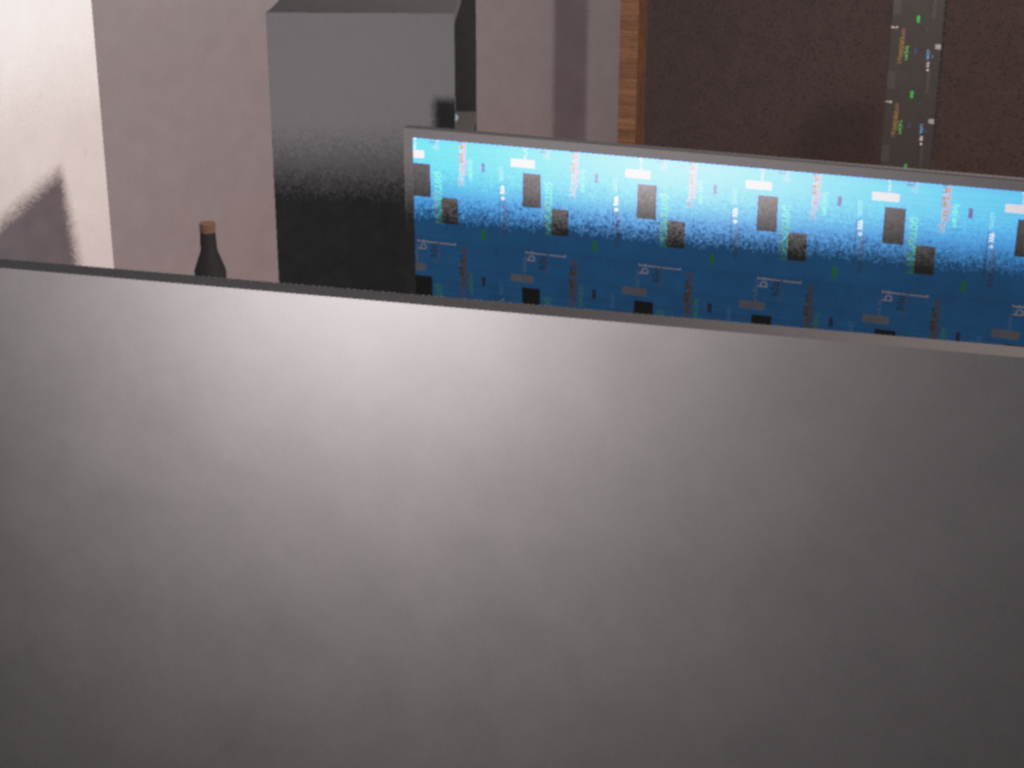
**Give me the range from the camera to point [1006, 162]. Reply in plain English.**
Depth: 5.12 m.

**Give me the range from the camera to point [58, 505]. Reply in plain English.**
Depth: 1.27 m.

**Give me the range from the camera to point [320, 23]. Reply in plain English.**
Depth: 1.52 m.

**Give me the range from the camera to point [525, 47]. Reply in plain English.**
Depth: 5.51 m.

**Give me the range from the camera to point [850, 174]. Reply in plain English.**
Depth: 1.33 m.

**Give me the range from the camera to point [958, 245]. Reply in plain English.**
Depth: 1.32 m.

